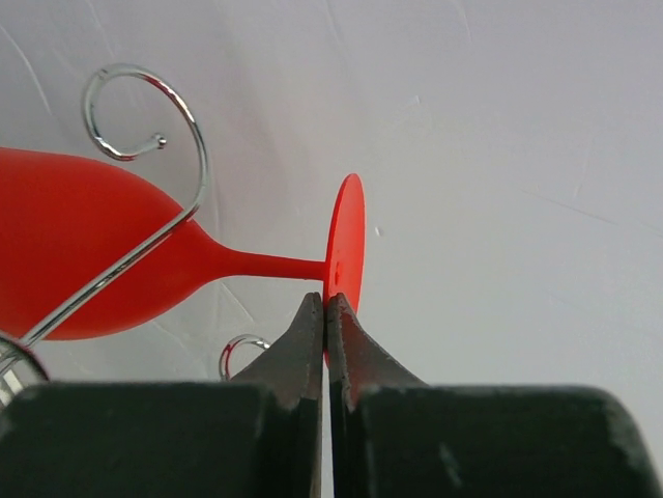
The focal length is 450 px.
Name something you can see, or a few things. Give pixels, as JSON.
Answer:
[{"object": "silver wire wine glass rack", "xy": [148, 237]}, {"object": "red wine glass", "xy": [30, 243]}]

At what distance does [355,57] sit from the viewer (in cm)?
25.0

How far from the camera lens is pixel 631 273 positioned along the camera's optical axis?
0.254 m

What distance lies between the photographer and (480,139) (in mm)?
249

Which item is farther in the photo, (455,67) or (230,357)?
(230,357)

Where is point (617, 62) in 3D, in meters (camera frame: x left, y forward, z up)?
(-0.141, 0.218, 0.091)

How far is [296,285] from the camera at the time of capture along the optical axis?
319mm

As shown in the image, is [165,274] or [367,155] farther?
[367,155]

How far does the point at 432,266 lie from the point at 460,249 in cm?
2.1

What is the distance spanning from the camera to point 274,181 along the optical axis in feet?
0.959

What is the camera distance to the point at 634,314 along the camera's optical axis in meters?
0.262

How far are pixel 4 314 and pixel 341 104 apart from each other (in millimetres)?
194

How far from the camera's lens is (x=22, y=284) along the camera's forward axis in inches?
6.47

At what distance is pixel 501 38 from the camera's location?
228mm

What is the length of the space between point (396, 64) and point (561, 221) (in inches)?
5.05

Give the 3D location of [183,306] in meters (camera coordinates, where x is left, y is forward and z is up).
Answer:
(0.118, 0.356, -0.046)

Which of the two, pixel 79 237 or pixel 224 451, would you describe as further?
pixel 79 237

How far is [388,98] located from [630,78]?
12.0cm
